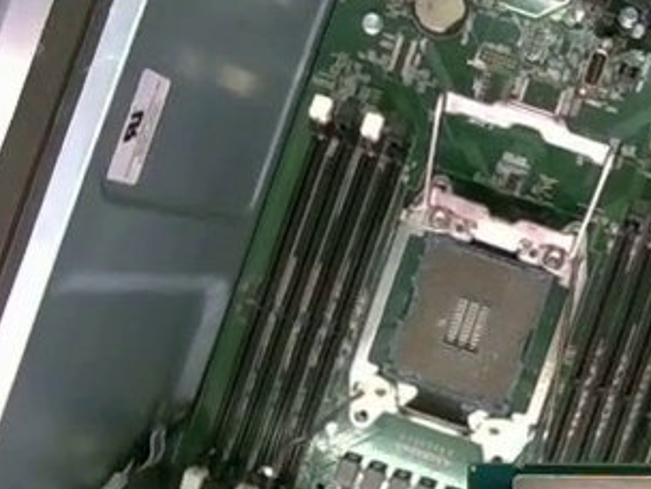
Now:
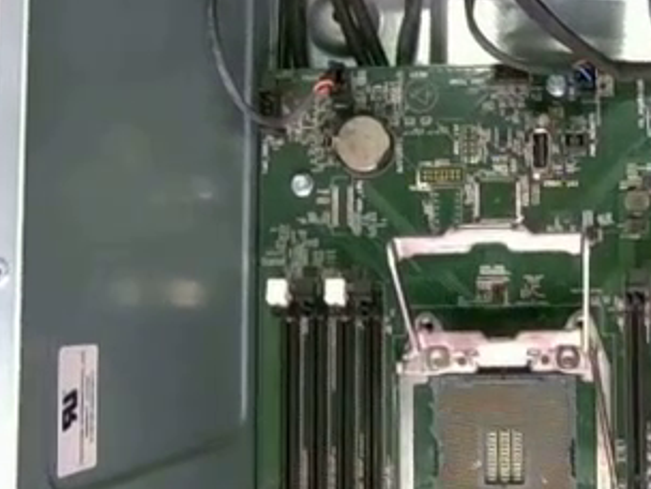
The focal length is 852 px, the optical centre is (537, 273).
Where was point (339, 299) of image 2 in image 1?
[373, 133]
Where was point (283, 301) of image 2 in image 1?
[323, 118]
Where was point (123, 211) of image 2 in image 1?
out of view
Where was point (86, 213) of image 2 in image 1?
out of view
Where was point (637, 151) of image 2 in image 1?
out of view
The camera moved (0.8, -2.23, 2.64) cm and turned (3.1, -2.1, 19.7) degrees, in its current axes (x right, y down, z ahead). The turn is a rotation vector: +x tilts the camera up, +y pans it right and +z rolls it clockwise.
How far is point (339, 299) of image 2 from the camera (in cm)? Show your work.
In image 1: (373, 133)
Lens distortion: small
With the camera's turn undone = (373, 133) rotated by (-3.1, 2.1, -19.7) degrees = (376, 237)
Parallax in y = 237 - 299 = -62 px
Pixels from centre = 237 - 273 = -36 px
Depth = (focal length · move down - pixels from centre · move ahead) / parallax = (852 · (-2.23) - (-36) · 2.64) / (-62) = (-1899.96 - (-95.04)) / (-62) = -1804.92 / (-62) = 29.1 cm
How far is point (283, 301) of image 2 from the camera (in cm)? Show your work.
In image 1: (323, 118)
Lens distortion: small
With the camera's turn undone = (323, 118) rotated by (-3.1, 2.1, -19.7) degrees = (325, 240)
Parallax in y = 240 - 301 = -61 px
Pixels from centre = 240 - 273 = -33 px
Depth = (focal length · move down - pixels from centre · move ahead) / parallax = (852 · (-2.23) - (-33) · 2.64) / (-61) = (-1899.96 - (-87.12)) / (-61) = -1812.84 / (-61) = 29.7 cm
